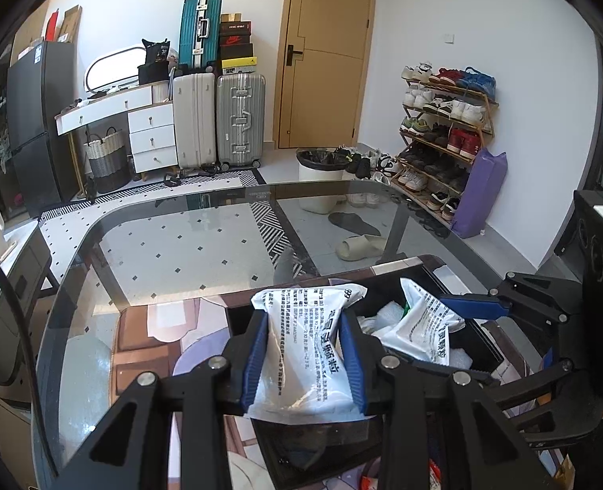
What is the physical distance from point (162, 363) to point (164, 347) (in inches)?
0.70

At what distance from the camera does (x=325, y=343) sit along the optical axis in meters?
0.108

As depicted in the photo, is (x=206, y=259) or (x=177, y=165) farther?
(x=177, y=165)

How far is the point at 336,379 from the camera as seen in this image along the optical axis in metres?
0.099

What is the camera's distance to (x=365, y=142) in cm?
232.8

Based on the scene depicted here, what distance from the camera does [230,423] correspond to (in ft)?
0.471

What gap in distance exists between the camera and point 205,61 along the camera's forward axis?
47.24 inches

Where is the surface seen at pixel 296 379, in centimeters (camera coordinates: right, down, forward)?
(-0.2, 6.3, 10.2)

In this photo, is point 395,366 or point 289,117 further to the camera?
point 289,117

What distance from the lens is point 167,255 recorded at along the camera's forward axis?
12.06 inches

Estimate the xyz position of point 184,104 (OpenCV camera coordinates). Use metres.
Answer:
(-0.783, -0.947, 1.300)

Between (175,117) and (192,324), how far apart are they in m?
1.648

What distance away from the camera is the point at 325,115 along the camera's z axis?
2166 millimetres

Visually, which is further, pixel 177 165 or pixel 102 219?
pixel 177 165

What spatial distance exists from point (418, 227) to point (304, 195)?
9.29 inches

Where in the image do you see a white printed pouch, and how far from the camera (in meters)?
[306,346], 0.109 meters

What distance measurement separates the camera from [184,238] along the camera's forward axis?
34.4cm

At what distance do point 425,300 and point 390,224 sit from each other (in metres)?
0.295
